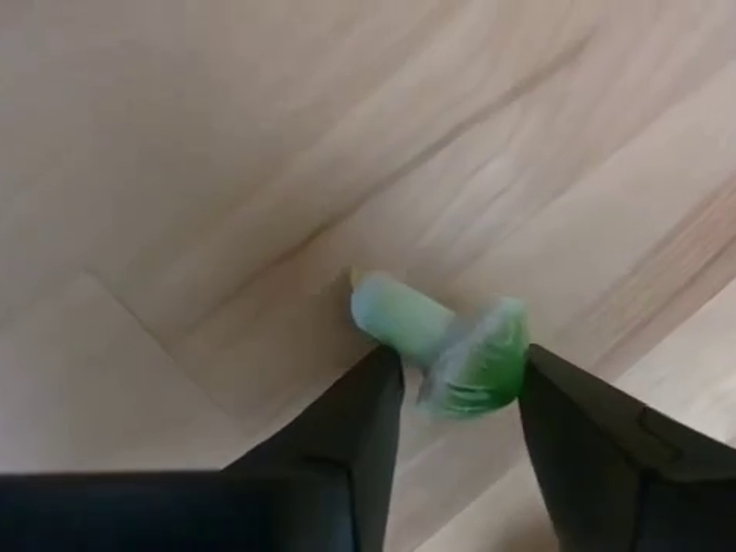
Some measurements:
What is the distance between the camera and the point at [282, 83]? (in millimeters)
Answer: 96 millimeters
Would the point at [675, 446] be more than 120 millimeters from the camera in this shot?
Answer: Nope
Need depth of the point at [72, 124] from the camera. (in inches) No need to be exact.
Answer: 4 inches
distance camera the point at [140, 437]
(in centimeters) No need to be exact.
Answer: 10 centimeters
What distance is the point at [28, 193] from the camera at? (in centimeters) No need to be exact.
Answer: 9 centimeters
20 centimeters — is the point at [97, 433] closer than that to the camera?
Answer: Yep
